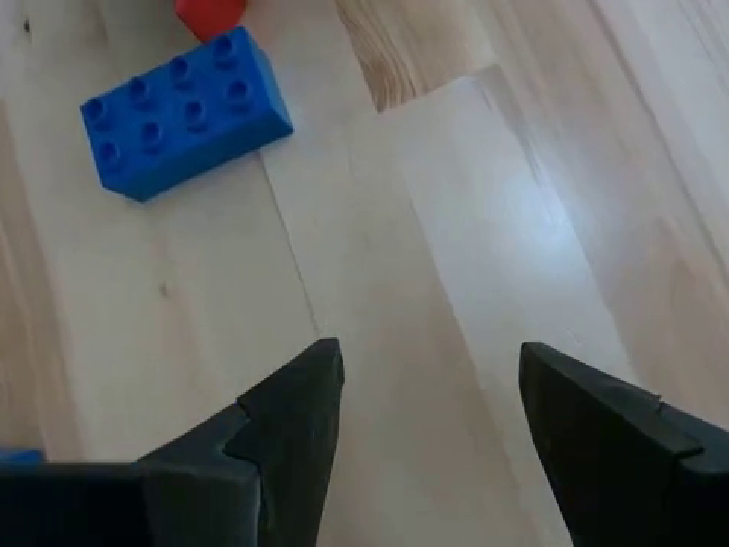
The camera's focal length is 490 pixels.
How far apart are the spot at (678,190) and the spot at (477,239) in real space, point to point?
2.4 inches
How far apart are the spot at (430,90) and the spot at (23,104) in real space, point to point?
6.5 inches
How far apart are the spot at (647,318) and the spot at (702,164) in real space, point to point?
1.9 inches
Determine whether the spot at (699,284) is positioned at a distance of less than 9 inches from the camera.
yes
